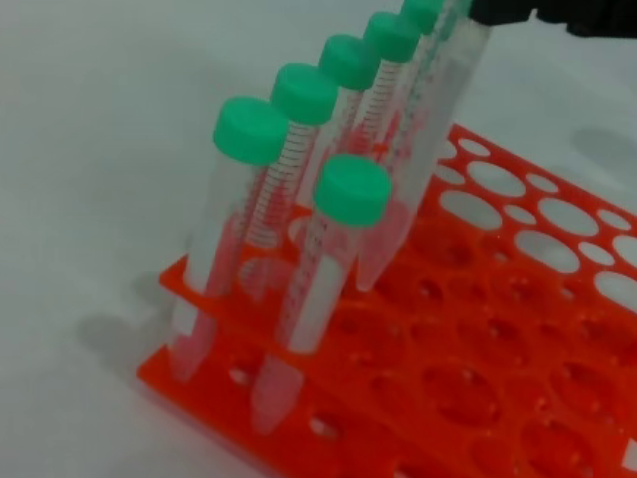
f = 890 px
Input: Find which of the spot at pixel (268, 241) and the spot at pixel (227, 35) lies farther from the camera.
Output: the spot at pixel (227, 35)
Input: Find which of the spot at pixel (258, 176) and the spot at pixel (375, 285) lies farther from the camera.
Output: the spot at pixel (375, 285)
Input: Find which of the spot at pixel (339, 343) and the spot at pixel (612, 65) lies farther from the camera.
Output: the spot at pixel (612, 65)
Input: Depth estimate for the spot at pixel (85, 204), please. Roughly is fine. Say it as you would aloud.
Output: three hundred eighty-six millimetres
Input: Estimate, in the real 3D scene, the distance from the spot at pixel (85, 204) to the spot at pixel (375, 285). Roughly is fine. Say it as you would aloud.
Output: one hundred thirty-six millimetres
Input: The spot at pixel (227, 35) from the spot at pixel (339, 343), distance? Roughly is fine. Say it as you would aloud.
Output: three hundred ten millimetres
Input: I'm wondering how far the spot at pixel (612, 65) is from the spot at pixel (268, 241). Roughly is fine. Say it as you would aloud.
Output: five hundred three millimetres
